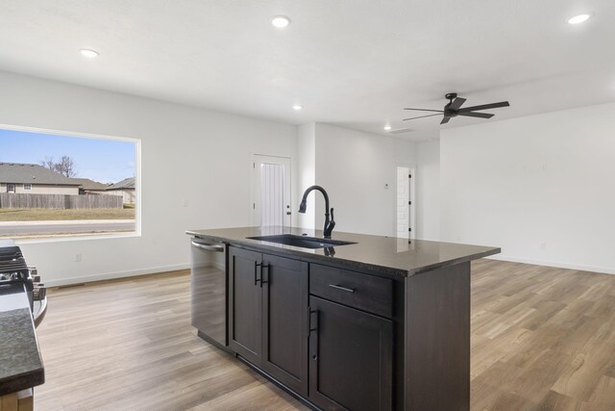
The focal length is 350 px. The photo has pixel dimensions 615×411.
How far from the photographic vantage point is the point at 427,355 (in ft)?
5.10

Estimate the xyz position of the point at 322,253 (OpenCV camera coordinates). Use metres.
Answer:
(0.08, 0.25, 1.80)

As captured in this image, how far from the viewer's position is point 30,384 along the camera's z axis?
55 cm

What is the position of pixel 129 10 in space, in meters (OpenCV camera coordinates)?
(-1.40, -1.53, 2.71)

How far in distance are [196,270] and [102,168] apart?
3274 millimetres

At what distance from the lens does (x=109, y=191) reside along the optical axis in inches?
203

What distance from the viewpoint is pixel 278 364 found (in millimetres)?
2062

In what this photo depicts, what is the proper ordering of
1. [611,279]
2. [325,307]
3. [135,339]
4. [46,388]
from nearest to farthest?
[325,307] < [46,388] < [135,339] < [611,279]

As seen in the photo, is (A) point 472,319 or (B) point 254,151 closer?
(A) point 472,319

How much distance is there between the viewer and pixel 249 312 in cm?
229

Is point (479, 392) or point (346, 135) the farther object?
point (346, 135)

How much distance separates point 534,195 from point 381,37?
4.66 metres

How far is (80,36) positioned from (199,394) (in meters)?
3.20

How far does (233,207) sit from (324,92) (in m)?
2.56

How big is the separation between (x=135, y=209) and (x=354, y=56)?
378 cm

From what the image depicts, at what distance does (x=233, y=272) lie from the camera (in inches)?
95.2

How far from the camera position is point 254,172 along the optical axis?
6395 millimetres

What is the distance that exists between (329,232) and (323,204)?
4338 mm

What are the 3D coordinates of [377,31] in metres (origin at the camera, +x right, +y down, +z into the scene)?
(0.62, -1.55, 3.07)

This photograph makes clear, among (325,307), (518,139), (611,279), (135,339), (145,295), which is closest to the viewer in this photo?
(325,307)

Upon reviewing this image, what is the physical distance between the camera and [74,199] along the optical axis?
4.88 meters

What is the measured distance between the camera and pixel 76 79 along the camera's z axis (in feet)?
14.2

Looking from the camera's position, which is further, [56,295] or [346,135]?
[346,135]
